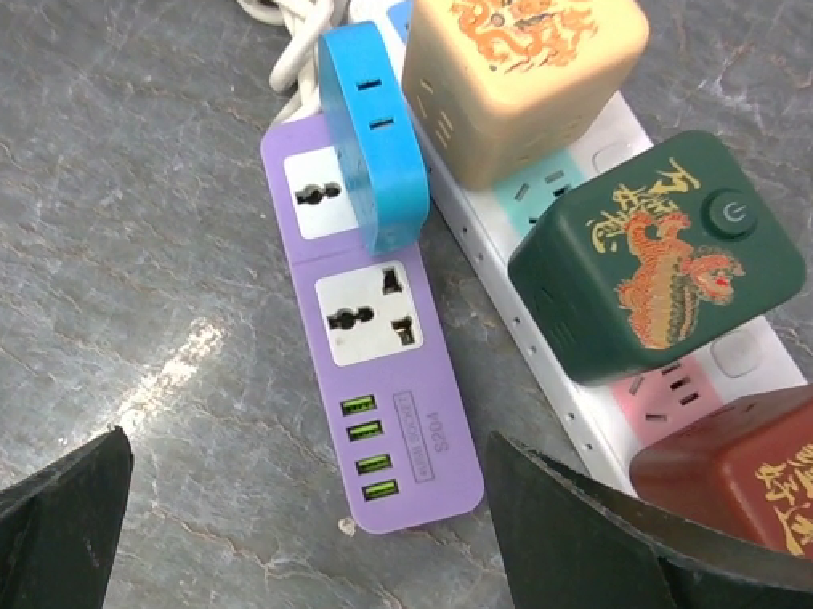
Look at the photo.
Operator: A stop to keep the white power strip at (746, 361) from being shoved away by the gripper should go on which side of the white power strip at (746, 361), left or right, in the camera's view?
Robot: Right.
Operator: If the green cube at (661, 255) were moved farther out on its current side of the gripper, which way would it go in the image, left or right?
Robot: Right.
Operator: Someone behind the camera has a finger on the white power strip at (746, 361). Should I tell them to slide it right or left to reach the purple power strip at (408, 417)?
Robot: Left.
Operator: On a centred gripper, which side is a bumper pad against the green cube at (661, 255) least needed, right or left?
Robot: Left.
